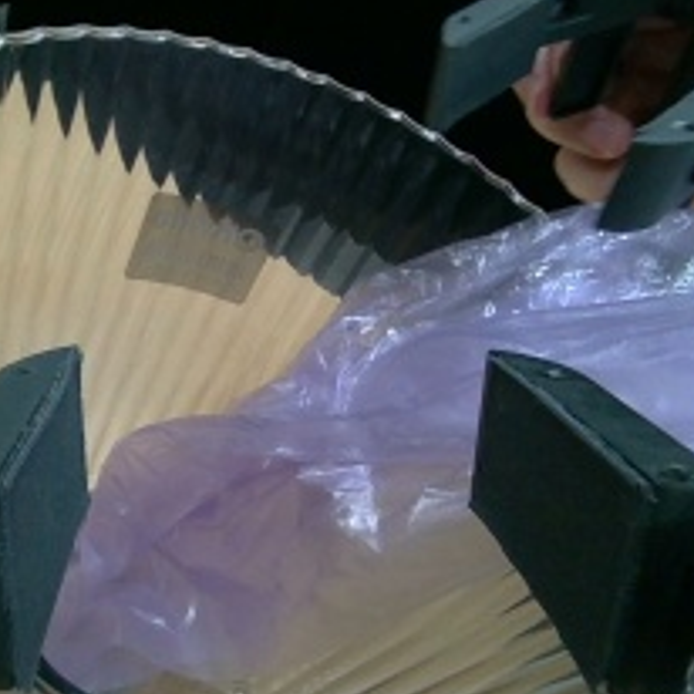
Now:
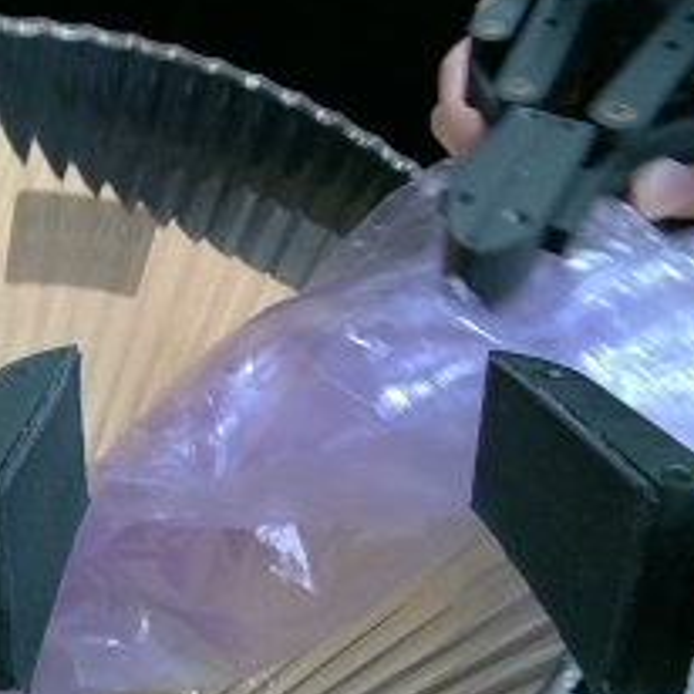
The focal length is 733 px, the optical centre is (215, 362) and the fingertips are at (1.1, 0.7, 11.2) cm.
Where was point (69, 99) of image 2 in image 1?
[180, 112]
